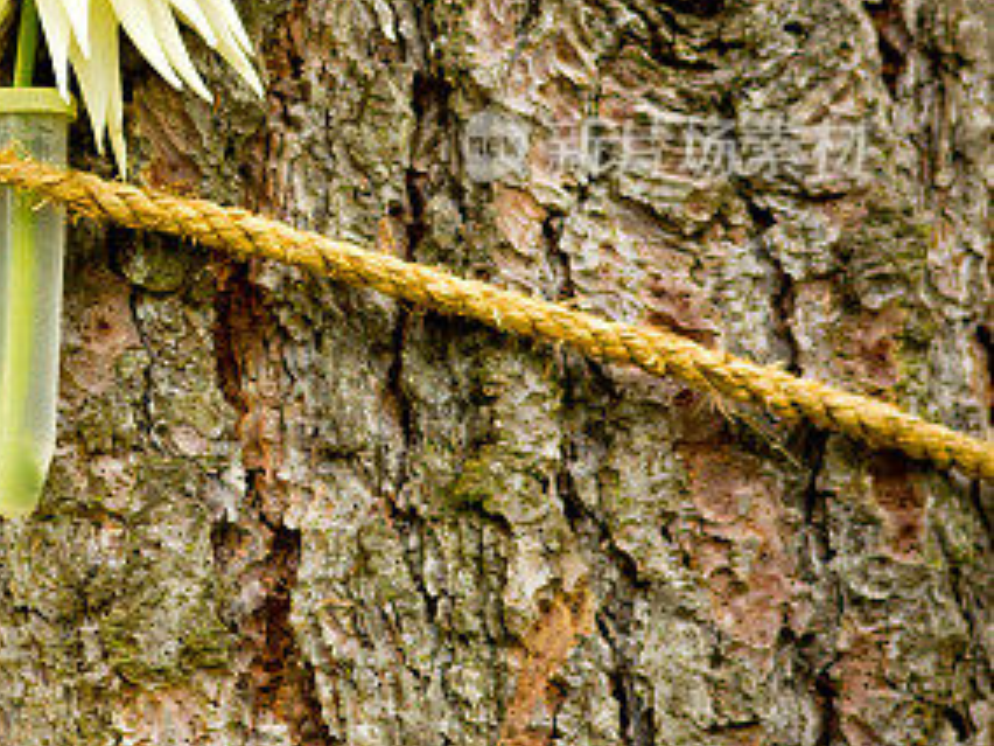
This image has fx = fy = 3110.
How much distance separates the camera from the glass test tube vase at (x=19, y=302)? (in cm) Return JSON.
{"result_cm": 73}

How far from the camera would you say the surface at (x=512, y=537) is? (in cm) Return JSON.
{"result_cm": 77}

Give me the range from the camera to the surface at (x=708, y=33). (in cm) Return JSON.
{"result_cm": 80}

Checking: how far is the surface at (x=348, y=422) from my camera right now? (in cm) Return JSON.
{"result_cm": 76}

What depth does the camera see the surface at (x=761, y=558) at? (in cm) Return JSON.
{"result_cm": 78}

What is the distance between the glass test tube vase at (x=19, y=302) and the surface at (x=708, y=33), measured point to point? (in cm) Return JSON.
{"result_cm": 20}

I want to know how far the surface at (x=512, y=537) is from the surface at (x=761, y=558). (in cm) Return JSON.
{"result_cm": 7}

